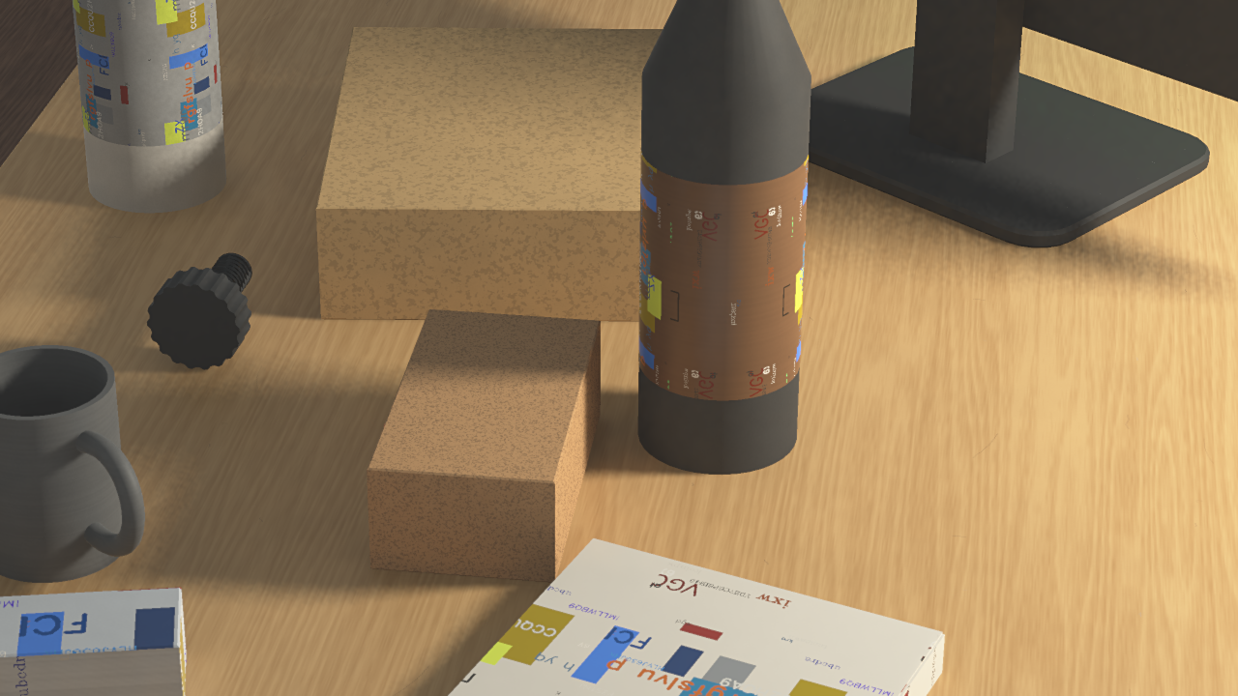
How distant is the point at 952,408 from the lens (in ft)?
4.816

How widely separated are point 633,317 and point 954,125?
0.854 ft

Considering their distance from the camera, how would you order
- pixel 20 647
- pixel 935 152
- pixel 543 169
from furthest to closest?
pixel 935 152 > pixel 543 169 > pixel 20 647

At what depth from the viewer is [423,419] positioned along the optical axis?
135.2 centimetres

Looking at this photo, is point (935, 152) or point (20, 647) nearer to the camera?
point (20, 647)

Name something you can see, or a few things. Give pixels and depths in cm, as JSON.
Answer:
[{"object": "mug", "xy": [63, 467], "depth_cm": 130.3}]

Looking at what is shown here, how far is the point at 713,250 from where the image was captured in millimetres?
1356

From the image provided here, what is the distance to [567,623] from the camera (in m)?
1.267

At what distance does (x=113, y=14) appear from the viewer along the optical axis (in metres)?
1.594

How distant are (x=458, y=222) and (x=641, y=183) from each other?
0.550 ft

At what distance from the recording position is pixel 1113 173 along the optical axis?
1.677 metres

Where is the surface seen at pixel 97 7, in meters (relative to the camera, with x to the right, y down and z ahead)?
(-0.275, -0.180, 1.596)

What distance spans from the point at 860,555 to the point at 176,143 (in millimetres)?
490

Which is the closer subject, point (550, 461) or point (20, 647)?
point (20, 647)

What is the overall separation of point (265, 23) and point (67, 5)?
77.45 inches

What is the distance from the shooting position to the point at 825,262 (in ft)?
5.256

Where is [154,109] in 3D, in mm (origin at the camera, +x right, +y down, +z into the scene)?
(-249, -128, 1619)

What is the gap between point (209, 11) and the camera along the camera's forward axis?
63.77 inches
